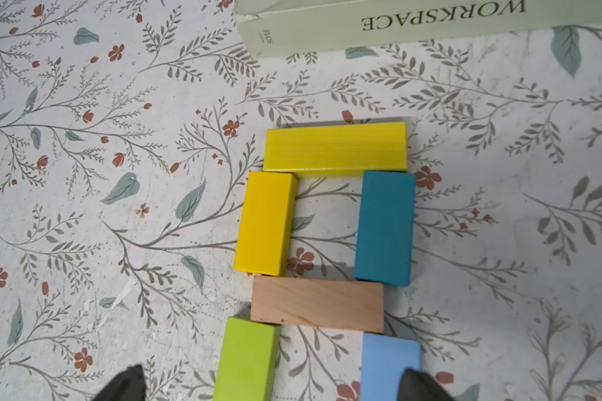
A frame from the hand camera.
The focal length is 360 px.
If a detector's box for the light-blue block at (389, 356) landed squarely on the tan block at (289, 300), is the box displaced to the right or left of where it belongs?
left

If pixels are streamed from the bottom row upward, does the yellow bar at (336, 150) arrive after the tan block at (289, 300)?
yes

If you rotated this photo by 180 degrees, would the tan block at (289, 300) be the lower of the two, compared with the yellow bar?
no

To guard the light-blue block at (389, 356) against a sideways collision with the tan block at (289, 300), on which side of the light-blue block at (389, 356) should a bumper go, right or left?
left

